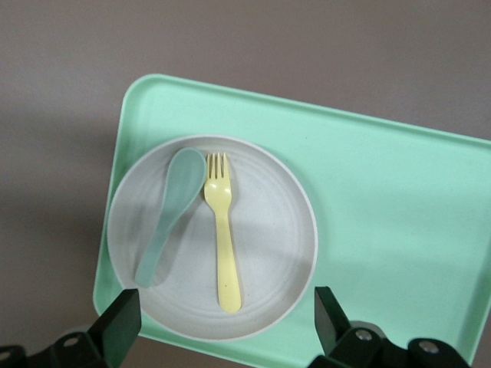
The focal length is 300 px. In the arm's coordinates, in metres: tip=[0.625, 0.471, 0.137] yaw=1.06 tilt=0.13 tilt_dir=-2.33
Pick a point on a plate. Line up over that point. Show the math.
Plate: pixel (273, 228)
Going straight down, the gripper lands at: (252, 233)
Gap right in the picture ≈ 0.021 m
Gap up in the picture ≈ 0.005 m
Picture right, in the arm's axes = (cos(yaw), sin(yaw)) = (cos(1.06), sin(1.06)) = (0.489, 0.872)
Picture up, in the arm's axes = (-sin(yaw), cos(yaw)) = (-0.872, 0.489)
Move = gap right * picture right + gap up * picture up = 0.021 * (0.489, 0.872) + 0.005 * (-0.872, 0.489) = (0.006, 0.021) m
New position = tip + move = (0.625, 0.471) + (0.006, 0.021) = (0.631, 0.492) m
Length of the move = sqrt(0.006^2 + 0.021^2) = 0.022 m
Lined up already (within 0.02 m)? 0.022 >= 0.02, so no
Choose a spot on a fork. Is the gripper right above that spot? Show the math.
Fork: pixel (217, 185)
Going straight down, the gripper lands at: (252, 233)
Gap right in the picture ≈ -0.032 m
Gap up in the picture ≈ 0.049 m
Picture right, in the arm's axes = (cos(yaw), sin(yaw)) = (cos(1.06), sin(1.06)) = (0.489, 0.872)
Picture up, in the arm's axes = (-sin(yaw), cos(yaw)) = (-0.872, 0.489)
Move = gap right * picture right + gap up * picture up = -0.032 * (0.489, 0.872) + 0.049 * (-0.872, 0.489) = (-0.058, -0.004) m
New position = tip + move = (0.625, 0.471) + (-0.058, -0.004) = (0.567, 0.467) m
Length of the move = sqrt((-0.058)^2 + (-0.004)^2) = 0.058 m
Lined up (within 0.02 m)? 0.058 >= 0.02, so no
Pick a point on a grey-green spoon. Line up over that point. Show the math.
Grey-green spoon: pixel (186, 172)
Going straight down, the gripper lands at: (252, 233)
Gap right in the picture ≈ -0.061 m
Gap up in the picture ≈ 0.061 m
Picture right, in the arm's axes = (cos(yaw), sin(yaw)) = (cos(1.06), sin(1.06)) = (0.489, 0.872)
Picture up, in the arm's axes = (-sin(yaw), cos(yaw)) = (-0.872, 0.489)
Move = gap right * picture right + gap up * picture up = -0.061 * (0.489, 0.872) + 0.061 * (-0.872, 0.489) = (-0.083, -0.023) m
New position = tip + move = (0.625, 0.471) + (-0.083, -0.023) = (0.542, 0.448) m
Length of the move = sqrt((-0.083)^2 + (-0.023)^2) = 0.086 m
Lined up already (within 0.02 m)? 0.086 >= 0.02, so no
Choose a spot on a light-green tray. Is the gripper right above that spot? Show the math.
Light-green tray: pixel (400, 192)
Going straight down, the gripper lands at: (252, 233)
Gap right in the picture ≈ 0.141 m
Gap up in the picture ≈ 0.041 m
Picture right, in the arm's axes = (cos(yaw), sin(yaw)) = (cos(1.06), sin(1.06)) = (0.489, 0.872)
Picture up, in the arm's axes = (-sin(yaw), cos(yaw)) = (-0.872, 0.489)
Move = gap right * picture right + gap up * picture up = 0.141 * (0.489, 0.872) + 0.041 * (-0.872, 0.489) = (0.033, 0.143) m
New position = tip + move = (0.625, 0.471) + (0.033, 0.143) = (0.658, 0.614) m
Length of the move = sqrt(0.033^2 + 0.143^2) = 0.147 m
Lined up (within 0.02 m)? 0.147 >= 0.02, so no
